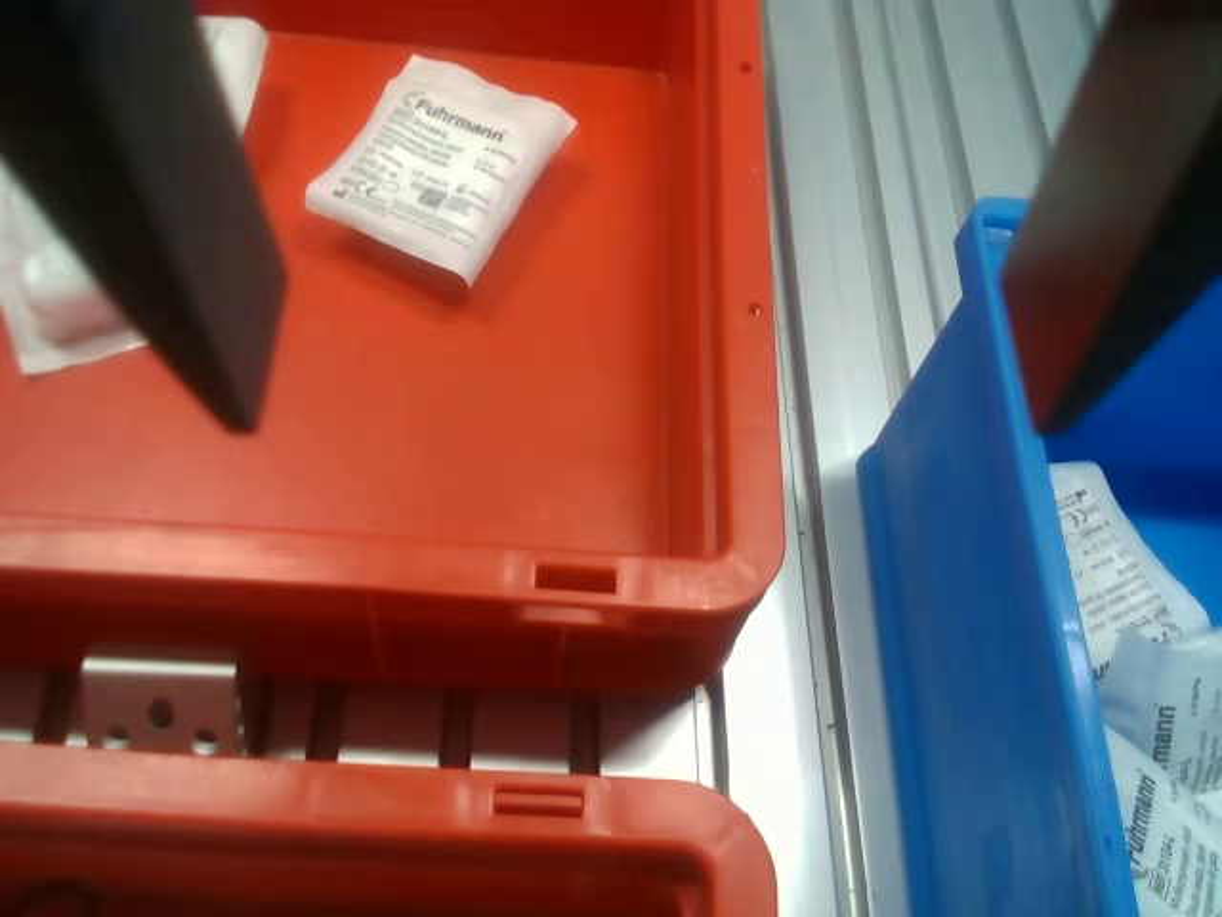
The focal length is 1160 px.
1. Width across the bandage, please. (Unit: inches) A rough figure will do. Answer in JSON.
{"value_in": 3}
2. If I drew a straight line from the bandage @ [442, 163] to the blue box @ [955, 631], how long would it be (inches)? A rough figure will do. Answer in JSON.
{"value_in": 10}
3. Depth reading at the bandage (inches)? A rough figure will do. Answer in JSON.
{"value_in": 17}
